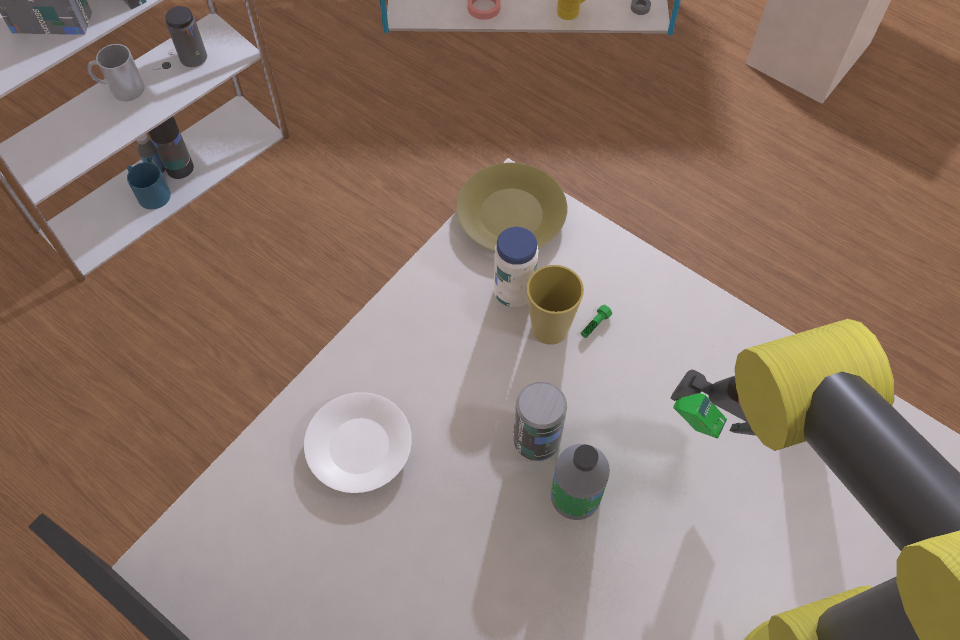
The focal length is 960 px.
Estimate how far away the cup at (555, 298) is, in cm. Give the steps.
Physical span ≈ 11.6 cm
Endpoints: (555, 265), (555, 343)
Apparent span = 343 − 265 = 78 px
Distance from the camera = focal length × physical span / apparent span = 960 × 11.6 / 78 = 142.8 cm
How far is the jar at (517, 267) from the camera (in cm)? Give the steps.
Physical span ≈ 5.9 cm
Endpoints: (494, 267), (536, 267)
Apparent span = 536 − 494 = 42 px
Distance from the camera = focal length × physical span / apparent span = 960 × 5.9 / 42 = 134.9 cm
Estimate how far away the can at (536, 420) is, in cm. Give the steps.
Physical span ≈ 6.1 cm
Endpoints: (515, 419), (563, 423)
Apparent span = √((563 − 515)² + (423 − 419)²) = 48 px
Distance from the camera = focal length × physical span / apparent span = 960 × 6.1 / 48 = 122.0 cm
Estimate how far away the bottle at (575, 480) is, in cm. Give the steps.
Physical span ≈ 6.4 cm
Endpoints: (554, 475), (604, 488)
Apparent span = √((604 − 554)² + (488 − 475)²) = 52 px
Distance from the camera = focal length × physical span / apparent span = 960 × 6.4 / 52 = 118.2 cm
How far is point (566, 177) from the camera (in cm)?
267.1
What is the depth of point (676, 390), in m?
1.167
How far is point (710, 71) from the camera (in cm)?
286.2
